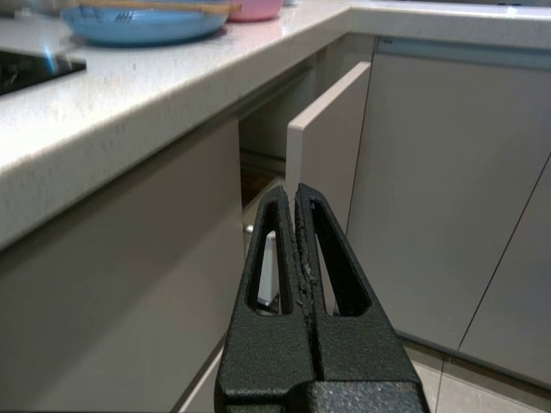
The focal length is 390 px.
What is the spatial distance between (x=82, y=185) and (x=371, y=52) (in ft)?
1.97

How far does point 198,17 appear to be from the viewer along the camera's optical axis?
0.42 meters

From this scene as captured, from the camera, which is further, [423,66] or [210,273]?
[423,66]

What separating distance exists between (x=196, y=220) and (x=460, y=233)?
1.977ft

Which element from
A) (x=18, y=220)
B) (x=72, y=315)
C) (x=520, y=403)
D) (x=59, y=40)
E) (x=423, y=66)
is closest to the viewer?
(x=18, y=220)

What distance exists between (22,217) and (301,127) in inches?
11.54

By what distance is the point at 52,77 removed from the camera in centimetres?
30.7

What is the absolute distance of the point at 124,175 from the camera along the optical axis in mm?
306

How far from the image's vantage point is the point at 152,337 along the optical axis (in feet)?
1.33

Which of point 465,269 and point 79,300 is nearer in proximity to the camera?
point 79,300

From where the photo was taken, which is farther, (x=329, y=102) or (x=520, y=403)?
(x=520, y=403)

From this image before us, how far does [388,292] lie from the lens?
0.96 m

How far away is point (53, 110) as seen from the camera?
0.26 metres

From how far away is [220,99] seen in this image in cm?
36.8

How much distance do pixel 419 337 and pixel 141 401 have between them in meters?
0.79

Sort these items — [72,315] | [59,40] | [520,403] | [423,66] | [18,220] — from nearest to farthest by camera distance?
[18,220] < [72,315] < [59,40] < [423,66] < [520,403]

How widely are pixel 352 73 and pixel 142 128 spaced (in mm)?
408

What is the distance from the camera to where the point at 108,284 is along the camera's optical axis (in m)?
0.32

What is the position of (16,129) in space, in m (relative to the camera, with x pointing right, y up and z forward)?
(-0.160, 0.048, 0.230)

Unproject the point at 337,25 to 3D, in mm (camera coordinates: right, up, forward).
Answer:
(97, 286, 618)

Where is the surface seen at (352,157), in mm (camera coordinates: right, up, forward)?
(136, 89, 708)

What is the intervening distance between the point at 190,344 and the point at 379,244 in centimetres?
54.4

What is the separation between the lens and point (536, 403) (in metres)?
0.93
